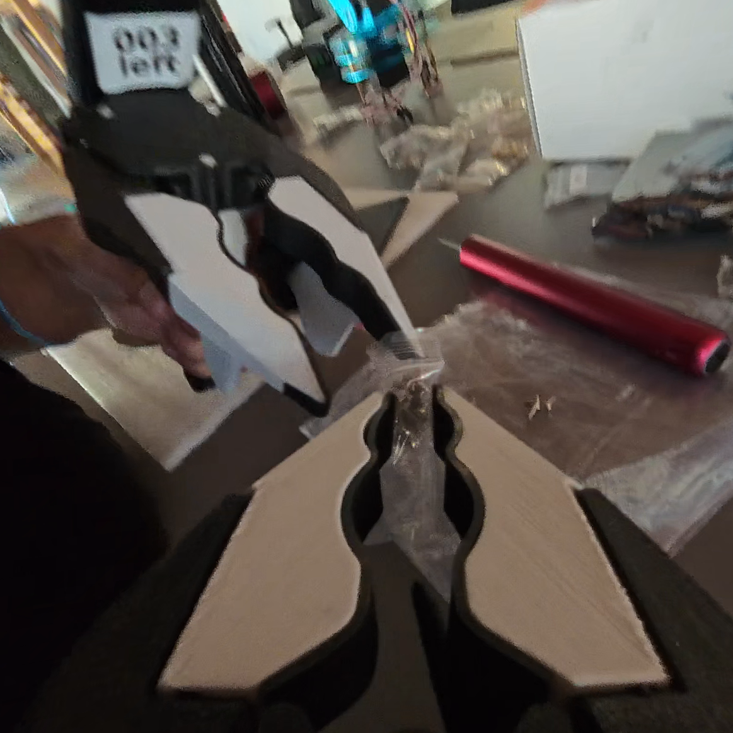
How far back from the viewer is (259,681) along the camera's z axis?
0.195 ft

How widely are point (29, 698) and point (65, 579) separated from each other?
4.9cm

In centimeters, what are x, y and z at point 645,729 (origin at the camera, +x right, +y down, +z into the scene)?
(3.2, 4.2, 4.9)

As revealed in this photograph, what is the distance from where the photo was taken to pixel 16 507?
0.231 meters

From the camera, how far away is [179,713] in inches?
2.24

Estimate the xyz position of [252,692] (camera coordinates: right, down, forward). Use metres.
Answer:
(-0.014, 0.041, 0.058)

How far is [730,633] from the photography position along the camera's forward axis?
0.059 metres

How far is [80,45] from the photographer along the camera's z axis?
0.700ft

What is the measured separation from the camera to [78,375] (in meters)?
0.457

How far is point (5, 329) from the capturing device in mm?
320

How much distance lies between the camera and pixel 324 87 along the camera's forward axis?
0.877m

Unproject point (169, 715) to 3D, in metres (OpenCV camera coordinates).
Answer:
(-0.023, 0.042, 0.057)

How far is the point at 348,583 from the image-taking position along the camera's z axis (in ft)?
0.238
